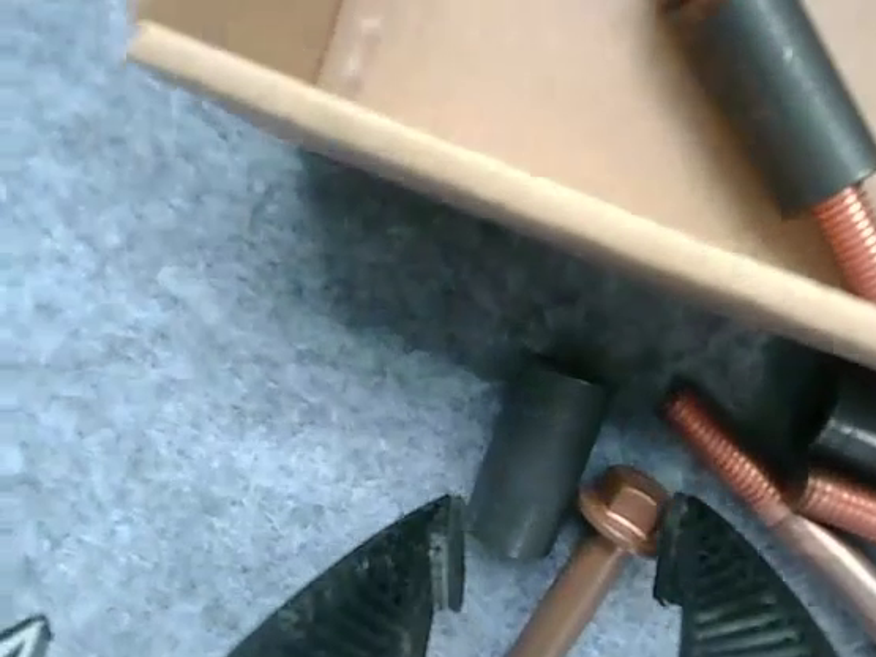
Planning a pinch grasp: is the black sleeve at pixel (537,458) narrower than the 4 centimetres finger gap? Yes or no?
Yes
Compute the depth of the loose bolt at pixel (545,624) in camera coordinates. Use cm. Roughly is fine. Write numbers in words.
Thirteen centimetres
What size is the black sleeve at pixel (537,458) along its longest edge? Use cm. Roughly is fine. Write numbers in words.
Four centimetres
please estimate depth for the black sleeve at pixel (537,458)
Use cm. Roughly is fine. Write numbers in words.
Twelve centimetres
